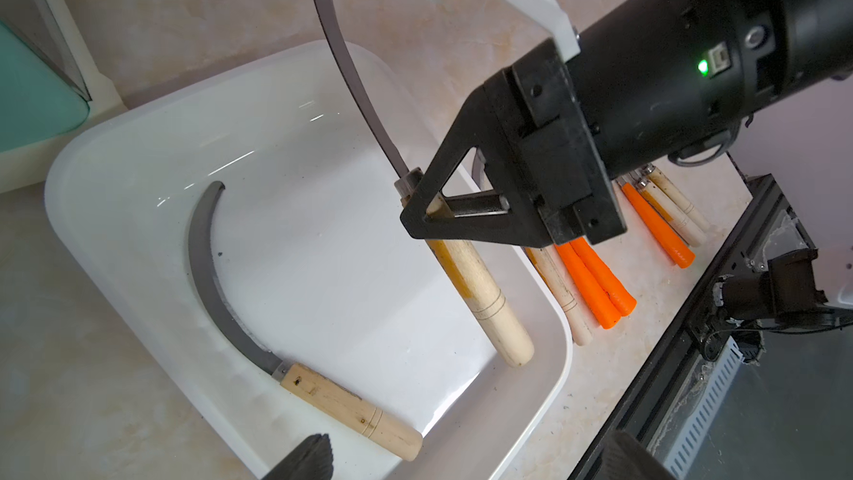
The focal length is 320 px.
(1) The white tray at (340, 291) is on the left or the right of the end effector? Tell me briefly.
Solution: To line up with the white tray at (340, 291), the gripper must shift left.
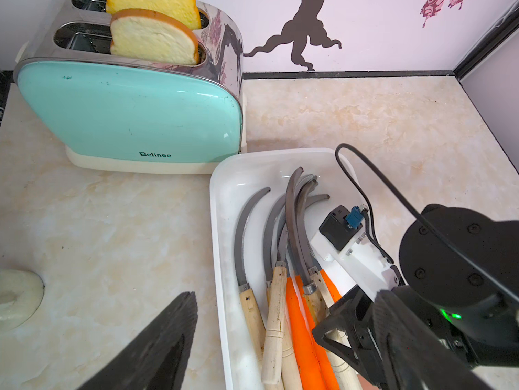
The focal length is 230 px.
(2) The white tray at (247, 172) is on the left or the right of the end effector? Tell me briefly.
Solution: To line up with the white tray at (247, 172), the gripper must shift left.
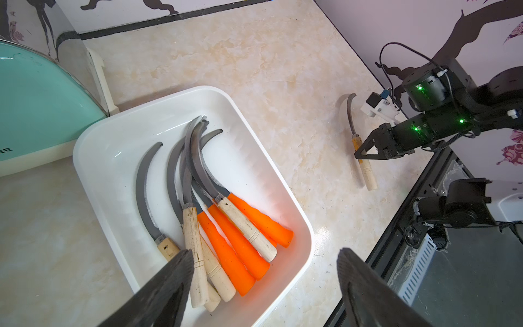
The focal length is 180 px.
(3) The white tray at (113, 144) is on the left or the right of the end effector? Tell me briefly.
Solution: To line up with the white tray at (113, 144), the gripper must shift left.
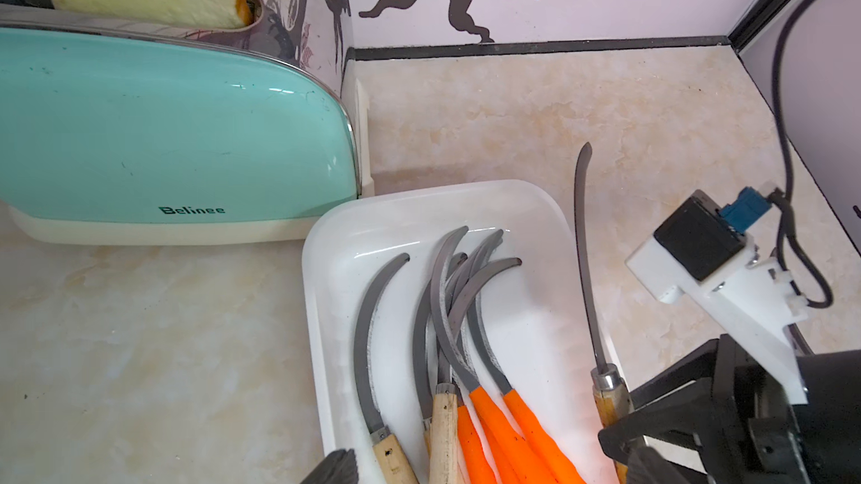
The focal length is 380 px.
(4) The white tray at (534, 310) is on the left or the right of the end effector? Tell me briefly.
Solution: To line up with the white tray at (534, 310), the gripper must shift right.
